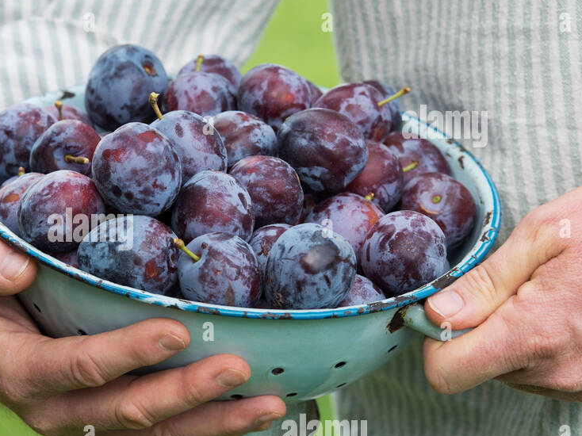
[request] Could you tell me whether the plum at pixel (132, 253) would fit into a gap 2 cm wide?
(1) Yes (2) No
[reply] 2
[request] Distance between the colander at pixel (230, 330) and the plum at pixel (132, 253) please
(1) 5.5 cm (2) 3.0 cm
[reply] 1
[request] What's the distance to the plum at pixel (132, 253) from the camera position?
(1) 69.0 cm (2) 125.6 cm (3) 38.0 cm
[reply] 1
